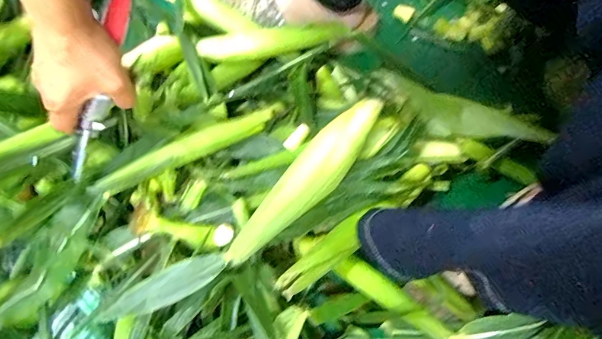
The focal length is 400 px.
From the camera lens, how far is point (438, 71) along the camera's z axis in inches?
22.13

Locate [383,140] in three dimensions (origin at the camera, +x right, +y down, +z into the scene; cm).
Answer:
(9.3, -3.3, 43.9)

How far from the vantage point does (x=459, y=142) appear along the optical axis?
499 millimetres

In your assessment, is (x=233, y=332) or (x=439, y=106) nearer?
(x=233, y=332)

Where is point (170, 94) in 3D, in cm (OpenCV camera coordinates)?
(-15.2, -8.8, 46.9)

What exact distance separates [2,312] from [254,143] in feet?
0.989

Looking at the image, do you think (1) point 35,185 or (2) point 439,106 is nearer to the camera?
(1) point 35,185

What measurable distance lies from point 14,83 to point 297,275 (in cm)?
38.9

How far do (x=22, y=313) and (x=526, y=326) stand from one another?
47.8 centimetres

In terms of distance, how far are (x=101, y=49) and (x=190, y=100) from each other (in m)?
0.149

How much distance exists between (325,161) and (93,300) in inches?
11.76

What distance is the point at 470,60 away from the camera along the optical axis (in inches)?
22.07

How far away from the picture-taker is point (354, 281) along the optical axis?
425 mm

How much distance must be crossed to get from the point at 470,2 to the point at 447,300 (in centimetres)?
43.7

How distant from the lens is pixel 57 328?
1.385 feet

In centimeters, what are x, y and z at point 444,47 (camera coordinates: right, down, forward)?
(20.9, -17.9, 57.0)

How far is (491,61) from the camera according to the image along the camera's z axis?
556mm

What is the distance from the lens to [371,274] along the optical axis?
0.416m

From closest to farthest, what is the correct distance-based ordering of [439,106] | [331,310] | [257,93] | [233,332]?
[233,332], [331,310], [439,106], [257,93]

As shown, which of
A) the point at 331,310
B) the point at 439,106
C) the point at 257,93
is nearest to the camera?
the point at 331,310

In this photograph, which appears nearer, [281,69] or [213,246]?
[213,246]

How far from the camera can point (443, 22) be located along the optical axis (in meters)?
0.580

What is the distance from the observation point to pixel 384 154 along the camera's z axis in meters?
0.437
